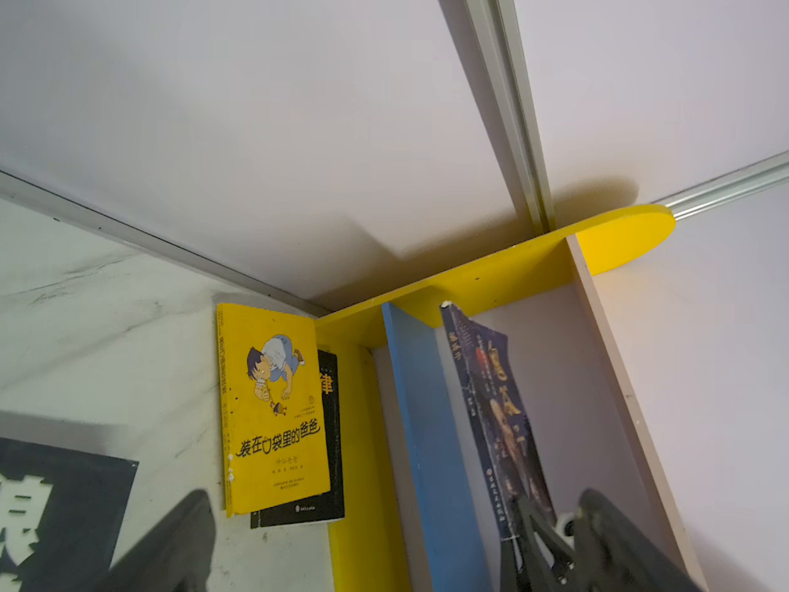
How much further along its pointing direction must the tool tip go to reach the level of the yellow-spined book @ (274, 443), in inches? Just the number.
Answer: 11.7
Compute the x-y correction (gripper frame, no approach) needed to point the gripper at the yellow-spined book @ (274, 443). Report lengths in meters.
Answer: 0.140 left, 0.295 down
